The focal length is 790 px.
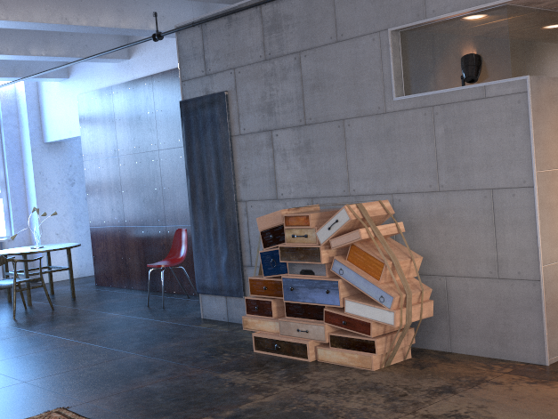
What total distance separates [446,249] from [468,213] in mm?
375

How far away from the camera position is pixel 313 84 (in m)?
7.39

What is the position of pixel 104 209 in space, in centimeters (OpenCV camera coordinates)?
(-279, 0, 1264)

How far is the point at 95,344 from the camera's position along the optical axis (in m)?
8.11

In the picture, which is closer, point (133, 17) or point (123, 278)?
point (133, 17)

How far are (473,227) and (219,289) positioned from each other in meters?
3.44

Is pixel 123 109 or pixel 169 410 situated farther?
pixel 123 109

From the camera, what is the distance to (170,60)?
1093 cm

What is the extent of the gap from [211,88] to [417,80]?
108 inches

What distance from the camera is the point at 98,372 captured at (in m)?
6.87

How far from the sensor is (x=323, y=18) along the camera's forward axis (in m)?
7.21

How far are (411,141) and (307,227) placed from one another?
1.13m

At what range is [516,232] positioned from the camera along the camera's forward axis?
233 inches

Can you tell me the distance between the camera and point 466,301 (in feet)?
20.7

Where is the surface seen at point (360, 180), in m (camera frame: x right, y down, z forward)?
(0.73, -0.26, 7.06)

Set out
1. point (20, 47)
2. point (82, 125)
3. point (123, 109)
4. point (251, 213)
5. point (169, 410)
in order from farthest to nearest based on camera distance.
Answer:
point (82, 125) → point (123, 109) → point (20, 47) → point (251, 213) → point (169, 410)

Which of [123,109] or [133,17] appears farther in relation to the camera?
[123,109]

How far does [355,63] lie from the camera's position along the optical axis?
697 centimetres

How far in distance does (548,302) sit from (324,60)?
117 inches

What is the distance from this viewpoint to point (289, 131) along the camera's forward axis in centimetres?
770

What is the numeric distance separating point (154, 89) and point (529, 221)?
676cm

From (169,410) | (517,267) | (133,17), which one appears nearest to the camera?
(169,410)

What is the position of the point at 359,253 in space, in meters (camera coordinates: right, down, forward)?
(0.63, 0.34, 6.22)
